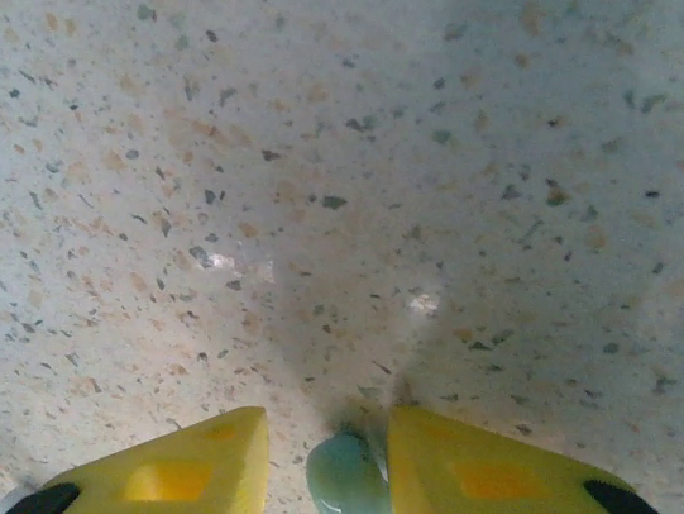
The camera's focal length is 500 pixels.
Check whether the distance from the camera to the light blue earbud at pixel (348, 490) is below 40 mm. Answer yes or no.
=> No
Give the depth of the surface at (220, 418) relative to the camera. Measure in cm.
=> 8.3 cm, roughly.
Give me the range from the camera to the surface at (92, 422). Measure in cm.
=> Depth: 12.8 cm.
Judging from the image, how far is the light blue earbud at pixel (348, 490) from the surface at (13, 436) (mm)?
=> About 114 mm apart.
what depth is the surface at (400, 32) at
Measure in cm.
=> Approximately 6.0 cm.
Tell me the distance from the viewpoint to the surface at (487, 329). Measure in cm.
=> That's 8.0 cm.
